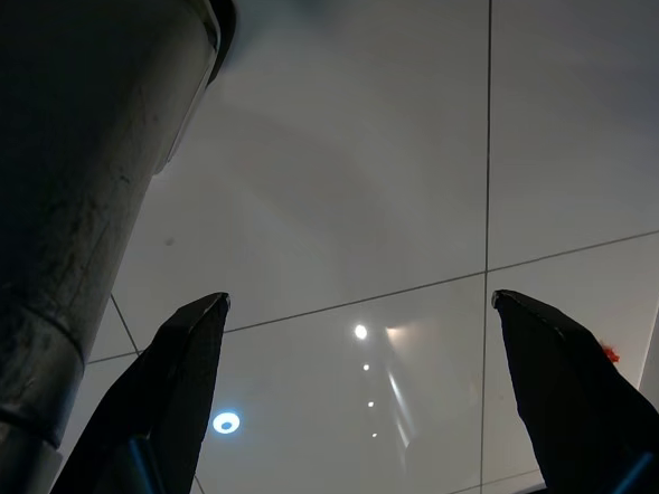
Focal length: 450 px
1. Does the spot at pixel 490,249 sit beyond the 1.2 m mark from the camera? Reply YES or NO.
NO
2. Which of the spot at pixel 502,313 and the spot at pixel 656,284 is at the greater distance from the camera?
the spot at pixel 656,284
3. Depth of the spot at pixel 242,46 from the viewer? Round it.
approximately 0.55 m
